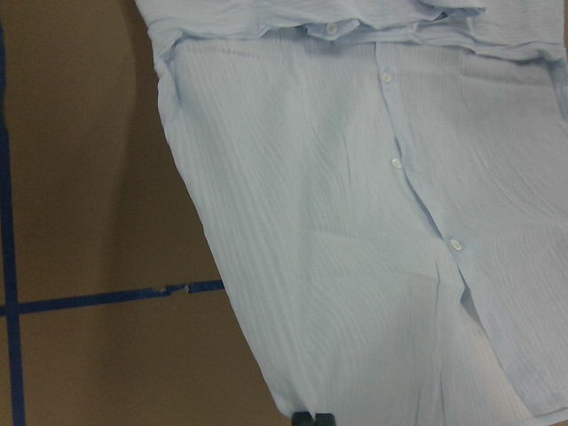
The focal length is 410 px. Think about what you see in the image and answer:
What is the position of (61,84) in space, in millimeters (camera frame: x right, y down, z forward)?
(-210, -123, 388)

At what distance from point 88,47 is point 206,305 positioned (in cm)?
27.4

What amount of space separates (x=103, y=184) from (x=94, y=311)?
119 millimetres

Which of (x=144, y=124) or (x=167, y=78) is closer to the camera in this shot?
(x=167, y=78)

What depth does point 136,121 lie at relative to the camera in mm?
402

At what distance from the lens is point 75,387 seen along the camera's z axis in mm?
371

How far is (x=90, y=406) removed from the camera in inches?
14.74

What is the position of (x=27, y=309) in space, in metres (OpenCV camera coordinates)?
(-0.228, 0.083, 0.364)

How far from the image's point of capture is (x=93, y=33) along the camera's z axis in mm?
395

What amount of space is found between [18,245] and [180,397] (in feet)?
0.671

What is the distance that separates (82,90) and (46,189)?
0.099 meters

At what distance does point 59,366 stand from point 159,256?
0.423 ft

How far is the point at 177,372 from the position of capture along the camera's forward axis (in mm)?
398

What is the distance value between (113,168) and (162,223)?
0.070 m

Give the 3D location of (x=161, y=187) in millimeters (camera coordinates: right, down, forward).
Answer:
(-120, -27, 405)

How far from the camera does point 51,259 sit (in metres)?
0.376

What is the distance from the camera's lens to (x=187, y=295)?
40.4cm

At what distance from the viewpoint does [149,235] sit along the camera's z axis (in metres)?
0.401

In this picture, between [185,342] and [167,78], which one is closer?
[167,78]

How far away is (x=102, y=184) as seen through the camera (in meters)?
0.393

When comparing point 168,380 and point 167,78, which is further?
point 168,380
